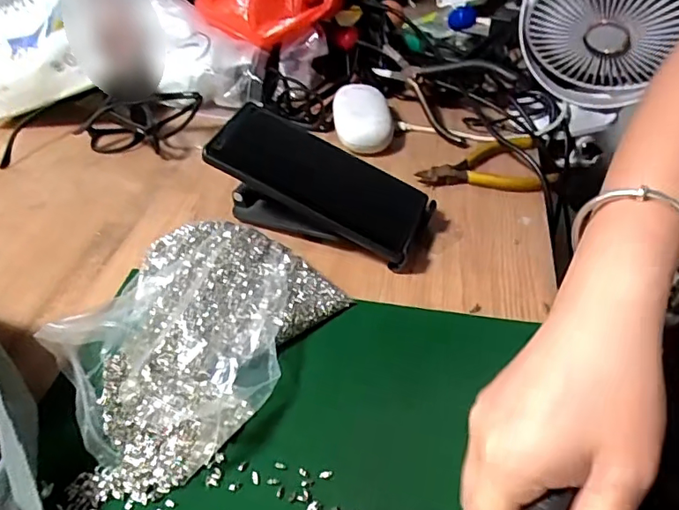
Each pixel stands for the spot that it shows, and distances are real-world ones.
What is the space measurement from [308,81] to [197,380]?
414mm

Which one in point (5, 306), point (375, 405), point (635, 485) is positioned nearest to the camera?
point (635, 485)

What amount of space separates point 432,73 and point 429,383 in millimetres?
339

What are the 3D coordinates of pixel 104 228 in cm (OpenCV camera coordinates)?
(-19.3, -2.2, 44.2)

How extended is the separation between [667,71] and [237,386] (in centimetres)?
29.1

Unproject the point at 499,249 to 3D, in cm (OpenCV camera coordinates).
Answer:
(12.3, -0.4, 41.3)

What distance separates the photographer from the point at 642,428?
0.633 ft

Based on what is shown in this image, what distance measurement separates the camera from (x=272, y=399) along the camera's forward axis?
0.32 m

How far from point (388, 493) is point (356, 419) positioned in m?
0.04

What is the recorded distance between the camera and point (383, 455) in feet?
0.96

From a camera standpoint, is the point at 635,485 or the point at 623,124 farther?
the point at 623,124

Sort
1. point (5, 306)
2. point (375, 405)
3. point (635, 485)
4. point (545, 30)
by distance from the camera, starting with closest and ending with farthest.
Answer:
point (635, 485) → point (375, 405) → point (5, 306) → point (545, 30)

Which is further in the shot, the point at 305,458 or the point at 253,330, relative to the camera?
the point at 253,330

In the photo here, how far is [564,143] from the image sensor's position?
53.3 cm

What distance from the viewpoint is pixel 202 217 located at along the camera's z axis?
455 millimetres

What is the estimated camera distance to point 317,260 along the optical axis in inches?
16.05

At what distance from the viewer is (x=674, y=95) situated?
26.8 centimetres

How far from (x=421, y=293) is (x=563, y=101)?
30.3 centimetres

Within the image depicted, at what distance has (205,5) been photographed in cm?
59.5

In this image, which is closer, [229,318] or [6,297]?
[229,318]

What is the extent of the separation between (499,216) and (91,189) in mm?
356

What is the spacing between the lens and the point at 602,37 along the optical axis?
48.6 cm

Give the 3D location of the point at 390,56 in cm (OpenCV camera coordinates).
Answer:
(5.4, -21.1, 57.4)
